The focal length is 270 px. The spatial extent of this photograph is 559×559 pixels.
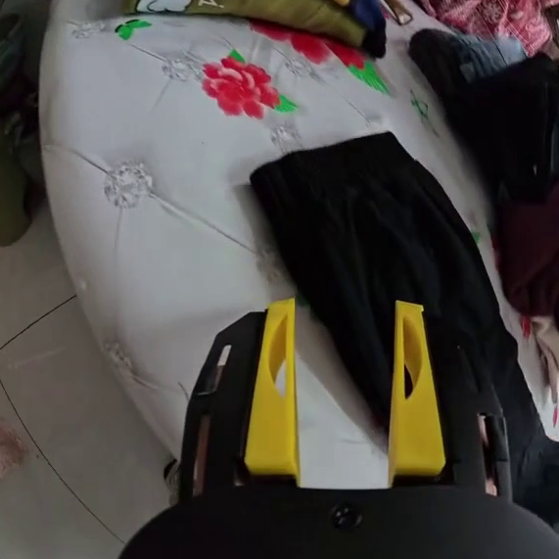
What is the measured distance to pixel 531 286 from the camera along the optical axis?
1.485 ft

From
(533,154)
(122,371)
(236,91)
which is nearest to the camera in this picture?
(122,371)

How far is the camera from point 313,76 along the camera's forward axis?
1.083 feet

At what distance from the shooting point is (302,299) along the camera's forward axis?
26.1cm

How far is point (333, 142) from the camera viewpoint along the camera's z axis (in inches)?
12.69

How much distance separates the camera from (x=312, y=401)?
0.245 meters

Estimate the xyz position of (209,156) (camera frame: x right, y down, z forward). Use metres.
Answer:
(-0.070, -0.115, 0.248)

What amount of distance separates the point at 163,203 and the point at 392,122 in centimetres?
37.3

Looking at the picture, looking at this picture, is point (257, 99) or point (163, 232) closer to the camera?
point (163, 232)

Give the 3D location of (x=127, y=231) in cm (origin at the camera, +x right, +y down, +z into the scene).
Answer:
(-12.5, -3.9, 21.0)

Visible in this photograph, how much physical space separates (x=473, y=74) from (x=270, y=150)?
19.87 inches

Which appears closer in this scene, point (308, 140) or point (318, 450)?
point (318, 450)

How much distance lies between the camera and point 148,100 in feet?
0.751

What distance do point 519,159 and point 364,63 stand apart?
37.2 centimetres

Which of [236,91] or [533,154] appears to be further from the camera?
[533,154]

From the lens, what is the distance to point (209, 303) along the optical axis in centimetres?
22.7

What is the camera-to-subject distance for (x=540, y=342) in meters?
0.521

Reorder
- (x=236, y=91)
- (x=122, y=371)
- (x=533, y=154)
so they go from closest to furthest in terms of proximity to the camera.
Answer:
(x=122, y=371), (x=236, y=91), (x=533, y=154)

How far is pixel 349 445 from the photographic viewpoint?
0.253 meters

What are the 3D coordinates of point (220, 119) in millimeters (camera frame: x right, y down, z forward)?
(-68, -162, 260)

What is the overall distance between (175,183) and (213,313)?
4.59 inches

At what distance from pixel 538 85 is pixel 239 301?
0.632 m

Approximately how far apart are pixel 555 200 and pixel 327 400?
647mm
